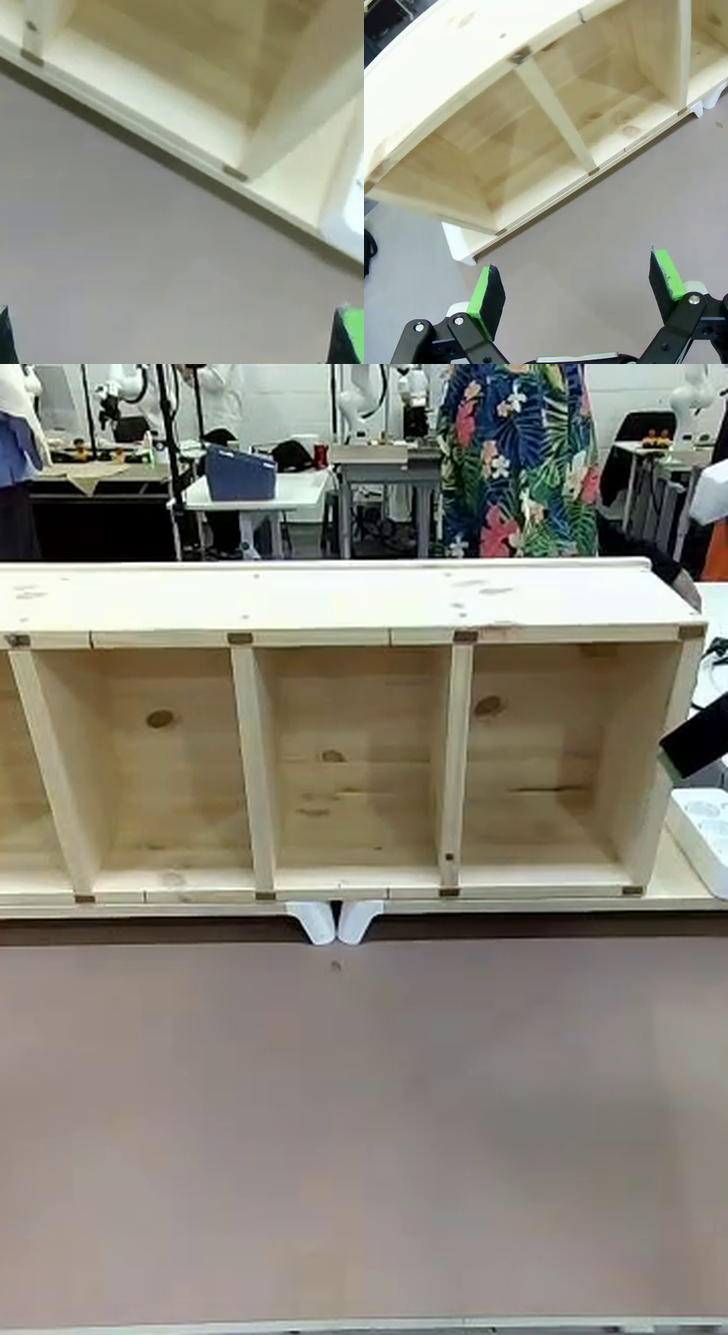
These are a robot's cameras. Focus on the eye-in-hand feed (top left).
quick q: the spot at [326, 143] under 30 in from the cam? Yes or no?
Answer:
Yes.
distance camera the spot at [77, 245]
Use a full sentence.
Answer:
Measured from the camera, the spot at [77, 245] is 18.7 in away.
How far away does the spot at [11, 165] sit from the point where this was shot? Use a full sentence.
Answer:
From where the picture was taken, the spot at [11, 165] is about 18.9 in away.
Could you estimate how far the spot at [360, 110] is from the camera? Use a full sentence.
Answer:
From the viewpoint of this photo, the spot at [360, 110] is 20.6 in away.
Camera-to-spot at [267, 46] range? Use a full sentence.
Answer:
The distance from the camera to the spot at [267, 46] is 19.8 in.
